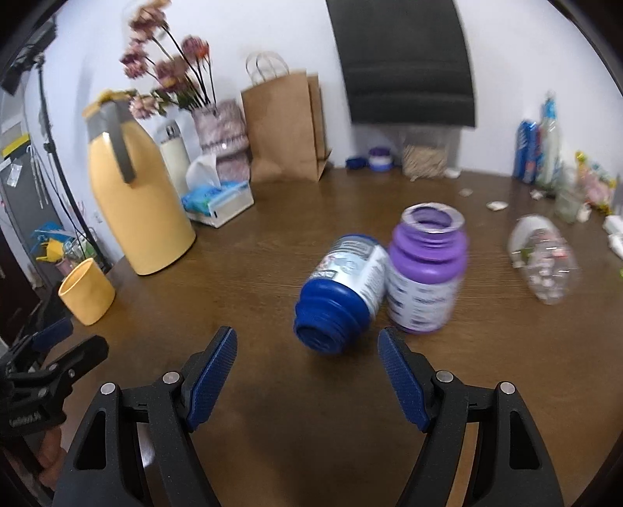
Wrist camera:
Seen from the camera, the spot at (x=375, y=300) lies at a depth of one hundred eighty-one millimetres.
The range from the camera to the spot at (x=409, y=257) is one hundred fifty-eight millimetres.
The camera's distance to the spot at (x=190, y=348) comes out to two hundred nineteen millimetres.
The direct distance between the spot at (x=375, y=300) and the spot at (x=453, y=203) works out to two hundred ninety-seven millimetres.
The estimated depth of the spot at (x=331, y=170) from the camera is five hundred sixty-six millimetres.
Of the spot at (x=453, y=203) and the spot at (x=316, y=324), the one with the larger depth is the spot at (x=453, y=203).
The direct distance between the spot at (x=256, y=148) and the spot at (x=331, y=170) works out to two hundred five millimetres.
